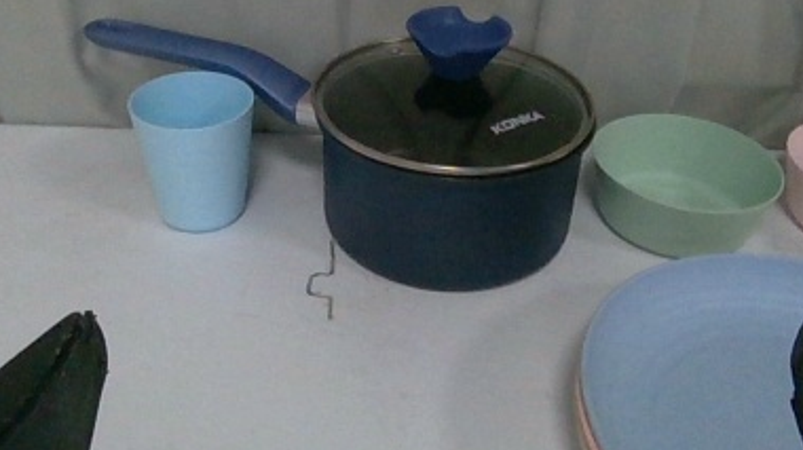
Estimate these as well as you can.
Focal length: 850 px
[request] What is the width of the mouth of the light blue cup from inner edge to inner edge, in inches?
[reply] about 2.7 in
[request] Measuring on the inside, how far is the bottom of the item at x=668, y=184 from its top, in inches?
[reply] about 1.6 in
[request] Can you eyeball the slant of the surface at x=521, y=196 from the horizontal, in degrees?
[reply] about 82°
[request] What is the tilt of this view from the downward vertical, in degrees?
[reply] about 54°
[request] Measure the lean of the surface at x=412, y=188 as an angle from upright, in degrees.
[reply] about 10°
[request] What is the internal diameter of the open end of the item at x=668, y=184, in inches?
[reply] about 4.5 in
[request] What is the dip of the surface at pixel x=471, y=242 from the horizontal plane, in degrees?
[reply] about 84°
